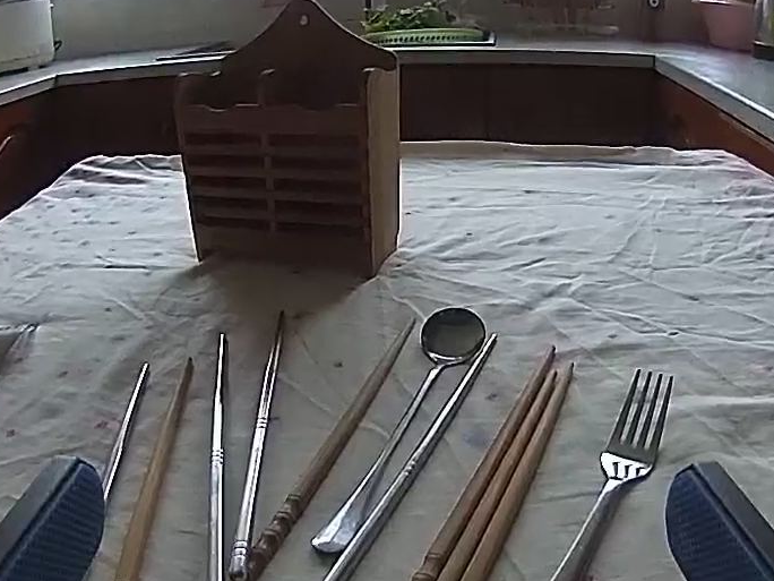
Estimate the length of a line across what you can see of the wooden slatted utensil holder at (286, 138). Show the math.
True span ~ 19.2 cm
Edge pixels: (287, 6), (287, 263)
Apparent span = 263 - 6 = 257 px
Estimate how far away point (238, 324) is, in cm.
41.4
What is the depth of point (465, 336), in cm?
37.4
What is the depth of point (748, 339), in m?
0.361
